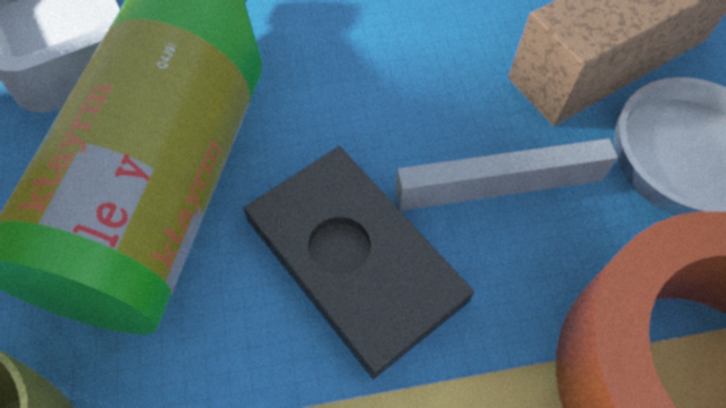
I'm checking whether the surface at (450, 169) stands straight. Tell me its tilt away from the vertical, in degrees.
90 degrees.
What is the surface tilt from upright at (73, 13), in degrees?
90 degrees.
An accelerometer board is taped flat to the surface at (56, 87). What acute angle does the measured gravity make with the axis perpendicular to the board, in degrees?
90 degrees.
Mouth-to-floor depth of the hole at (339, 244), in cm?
0.7 cm.
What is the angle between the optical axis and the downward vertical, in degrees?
28 degrees.
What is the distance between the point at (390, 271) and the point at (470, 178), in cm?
5.6 cm.
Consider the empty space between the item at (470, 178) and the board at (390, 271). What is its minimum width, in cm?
0.5 cm.
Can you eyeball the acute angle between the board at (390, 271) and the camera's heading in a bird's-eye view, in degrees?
41 degrees.
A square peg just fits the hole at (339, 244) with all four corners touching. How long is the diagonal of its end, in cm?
2.7 cm.
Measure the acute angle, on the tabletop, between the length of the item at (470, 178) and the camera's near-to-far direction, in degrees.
78 degrees.
